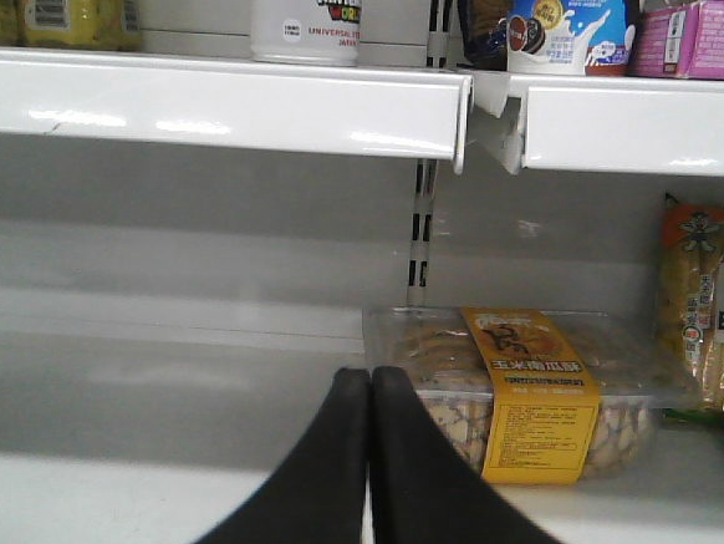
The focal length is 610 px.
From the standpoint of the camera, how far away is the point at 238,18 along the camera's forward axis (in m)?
0.559

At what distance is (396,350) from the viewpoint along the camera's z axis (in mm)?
485

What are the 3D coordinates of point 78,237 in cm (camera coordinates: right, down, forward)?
(-29.2, -3.6, 64.4)

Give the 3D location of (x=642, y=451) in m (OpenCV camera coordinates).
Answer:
(0.210, 0.134, 0.467)

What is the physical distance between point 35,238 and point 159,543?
38.3cm

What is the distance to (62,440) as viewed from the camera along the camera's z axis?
1.656 feet

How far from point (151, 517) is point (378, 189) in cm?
34.2

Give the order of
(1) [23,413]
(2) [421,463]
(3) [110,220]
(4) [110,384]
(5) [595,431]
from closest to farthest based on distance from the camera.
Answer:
1. (2) [421,463]
2. (5) [595,431]
3. (1) [23,413]
4. (4) [110,384]
5. (3) [110,220]

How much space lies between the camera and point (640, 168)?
21.0 cm

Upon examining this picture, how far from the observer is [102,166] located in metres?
0.617

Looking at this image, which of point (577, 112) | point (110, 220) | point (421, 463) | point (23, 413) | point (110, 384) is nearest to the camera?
point (421, 463)

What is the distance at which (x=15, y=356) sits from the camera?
25.12 inches

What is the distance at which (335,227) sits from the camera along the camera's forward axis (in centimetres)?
61.8

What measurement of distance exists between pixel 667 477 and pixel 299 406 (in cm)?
30.6

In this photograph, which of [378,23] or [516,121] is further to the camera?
[378,23]

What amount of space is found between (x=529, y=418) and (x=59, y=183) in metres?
0.503

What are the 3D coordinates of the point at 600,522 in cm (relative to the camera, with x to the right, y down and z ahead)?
(16.4, 17.3, 43.2)

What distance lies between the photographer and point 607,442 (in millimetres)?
447

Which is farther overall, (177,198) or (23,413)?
(177,198)

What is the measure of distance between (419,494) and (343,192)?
1.774 feet

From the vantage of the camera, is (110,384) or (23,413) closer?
(23,413)

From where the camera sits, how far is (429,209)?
1.982ft

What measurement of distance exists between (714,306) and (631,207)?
0.378 ft
